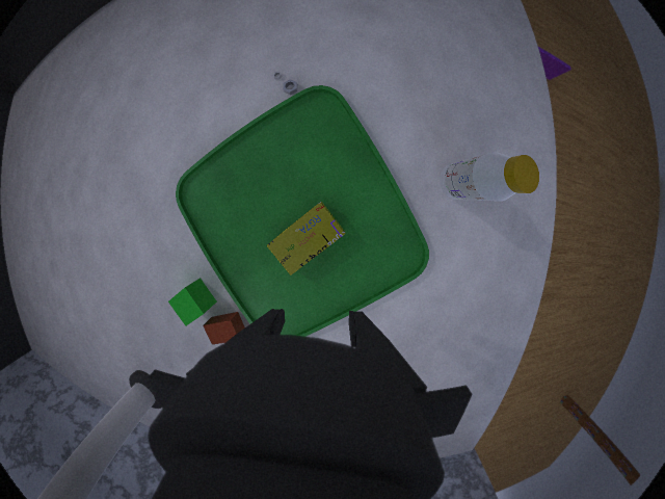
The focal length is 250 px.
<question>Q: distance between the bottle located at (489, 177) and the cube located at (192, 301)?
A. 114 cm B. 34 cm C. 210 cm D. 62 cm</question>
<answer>B. 34 cm</answer>
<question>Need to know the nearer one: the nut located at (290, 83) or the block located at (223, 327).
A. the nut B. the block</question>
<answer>A. the nut</answer>
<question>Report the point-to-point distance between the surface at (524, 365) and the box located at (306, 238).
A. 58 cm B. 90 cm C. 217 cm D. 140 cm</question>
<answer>C. 217 cm</answer>
